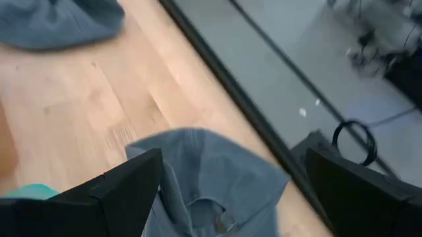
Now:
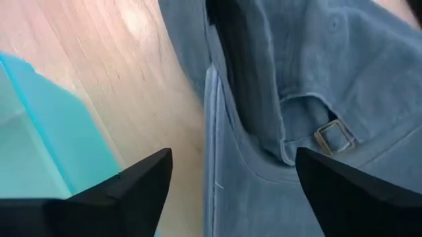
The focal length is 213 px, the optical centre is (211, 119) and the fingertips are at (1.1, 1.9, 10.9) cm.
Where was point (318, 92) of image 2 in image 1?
[212, 196]
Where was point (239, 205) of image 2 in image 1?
out of view
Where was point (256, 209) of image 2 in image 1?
out of view
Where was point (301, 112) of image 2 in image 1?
[207, 207]
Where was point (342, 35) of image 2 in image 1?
[218, 166]
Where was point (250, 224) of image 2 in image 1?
out of view
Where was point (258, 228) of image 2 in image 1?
out of view
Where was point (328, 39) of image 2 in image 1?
[210, 168]
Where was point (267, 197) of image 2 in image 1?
out of view
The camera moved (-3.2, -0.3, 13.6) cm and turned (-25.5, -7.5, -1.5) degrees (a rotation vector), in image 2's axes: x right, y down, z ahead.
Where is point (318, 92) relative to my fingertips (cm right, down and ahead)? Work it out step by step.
Same point in image 1: (212, 196)
Lens distortion: small
With the camera's turn undone = (212, 196) rotated by (25.5, 7.5, 1.5) degrees = (239, 98)
Disparity in x = 239 - 318 = -79 px
Pixels from centre = 239 - 211 = 28 px
Depth = (focal length * move right - pixels from centre * move ahead) / disparity = (213 * (-3.2) - 28 * 13.6) / (-79) = (-681.6 - 380.8) / (-79) = -1062.4 / (-79) = 13.4 cm
Right of the camera = (x - centre x) * depth / focal length = (318 - 211) * 13.4 / 213 = 6.7 cm
Down from the camera = (y - centre y) * depth / focal length = (92 - 119) * 13.4 / 213 = -1.7 cm
From the fingertips = (right, down, depth) - fingertips = (6.7, -1.7, 13.4) - (1.1, 1.9, 10.9) = (5.6, -3.6, 2.5) cm
If I closed now, would that point be between the fingertips? no
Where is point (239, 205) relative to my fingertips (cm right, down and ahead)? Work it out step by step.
Same point in image 1: out of view, so can't triangulate
Depth by eye ≈ 13.6 cm
Right of the camera = (x - centre x) * depth / focal length = (239 - 211) * 13.6 / 213 = 1.8 cm
Down from the camera = (y - centre y) * depth / focal length = (205 - 119) * 13.6 / 213 = 5.5 cm
From the fingertips = (right, down, depth) - fingertips = (1.8, 5.5, 13.6) - (1.1, 1.9, 10.9) = (0.7, 3.6, 2.7) cm
If I closed now, would that point be between the fingertips? no
